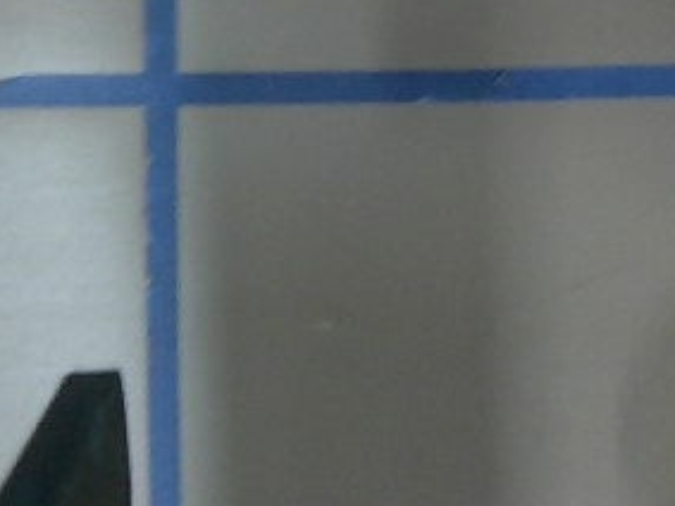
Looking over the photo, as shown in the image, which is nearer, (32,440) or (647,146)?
(32,440)

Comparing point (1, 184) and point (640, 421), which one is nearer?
point (1, 184)

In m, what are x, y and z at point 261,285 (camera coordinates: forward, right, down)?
(0.347, -0.023, 0.010)

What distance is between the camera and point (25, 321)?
34.9cm

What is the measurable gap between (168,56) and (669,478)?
0.207 meters

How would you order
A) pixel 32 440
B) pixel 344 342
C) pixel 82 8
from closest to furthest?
pixel 32 440, pixel 82 8, pixel 344 342

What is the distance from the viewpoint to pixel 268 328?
351mm

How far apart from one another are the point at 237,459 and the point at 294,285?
0.060 metres

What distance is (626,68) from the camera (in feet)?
1.077

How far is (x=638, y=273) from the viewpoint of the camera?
346 mm

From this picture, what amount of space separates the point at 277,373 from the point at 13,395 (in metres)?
0.082

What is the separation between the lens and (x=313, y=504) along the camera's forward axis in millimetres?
367

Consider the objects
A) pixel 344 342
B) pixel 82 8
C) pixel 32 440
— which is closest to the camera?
pixel 32 440

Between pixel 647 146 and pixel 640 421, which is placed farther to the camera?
pixel 640 421

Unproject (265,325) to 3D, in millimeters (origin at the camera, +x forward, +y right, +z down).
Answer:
(350, -22, 22)

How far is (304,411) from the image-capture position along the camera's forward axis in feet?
1.175

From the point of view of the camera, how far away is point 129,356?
1.157ft

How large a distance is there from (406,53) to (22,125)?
0.380 ft

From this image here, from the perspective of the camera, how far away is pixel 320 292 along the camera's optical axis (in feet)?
1.140

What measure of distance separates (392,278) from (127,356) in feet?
0.279

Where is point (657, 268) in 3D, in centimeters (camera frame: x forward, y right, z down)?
(34.6, 9.9, 0.5)

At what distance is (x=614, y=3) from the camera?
323mm

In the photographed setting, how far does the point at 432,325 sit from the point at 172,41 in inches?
4.63
